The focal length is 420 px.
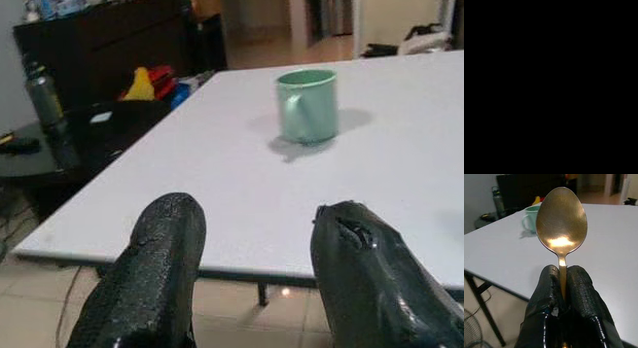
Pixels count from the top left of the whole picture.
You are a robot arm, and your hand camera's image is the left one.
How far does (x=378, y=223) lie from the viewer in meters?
0.078

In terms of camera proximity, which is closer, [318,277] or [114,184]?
[318,277]

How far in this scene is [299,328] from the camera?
1.086 m

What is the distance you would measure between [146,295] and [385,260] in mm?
39

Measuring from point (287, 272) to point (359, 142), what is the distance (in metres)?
0.251

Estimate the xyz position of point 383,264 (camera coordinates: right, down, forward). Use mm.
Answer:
(25, 15, 68)

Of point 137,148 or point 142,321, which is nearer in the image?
point 142,321

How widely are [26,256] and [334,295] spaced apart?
16.08 inches

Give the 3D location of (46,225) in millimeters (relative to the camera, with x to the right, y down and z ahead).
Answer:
(-207, 57, 465)

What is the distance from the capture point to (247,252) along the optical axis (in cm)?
35.2

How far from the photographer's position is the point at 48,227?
459 millimetres

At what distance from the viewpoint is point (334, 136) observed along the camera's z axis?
541 millimetres

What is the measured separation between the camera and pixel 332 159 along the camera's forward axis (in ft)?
1.597

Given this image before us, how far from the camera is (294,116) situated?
0.515 metres

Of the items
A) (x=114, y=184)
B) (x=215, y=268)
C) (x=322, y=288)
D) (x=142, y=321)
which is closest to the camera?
(x=142, y=321)

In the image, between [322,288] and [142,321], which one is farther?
[322,288]

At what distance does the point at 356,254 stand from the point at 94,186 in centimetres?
49.9

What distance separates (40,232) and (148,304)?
44.0 centimetres

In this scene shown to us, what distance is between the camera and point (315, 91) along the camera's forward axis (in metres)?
0.501

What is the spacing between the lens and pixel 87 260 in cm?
39.2

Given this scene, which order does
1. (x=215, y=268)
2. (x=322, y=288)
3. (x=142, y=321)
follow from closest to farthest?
(x=142, y=321), (x=322, y=288), (x=215, y=268)

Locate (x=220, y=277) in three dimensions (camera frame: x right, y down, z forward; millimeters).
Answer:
(-9, 84, 337)

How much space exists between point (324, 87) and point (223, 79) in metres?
0.437
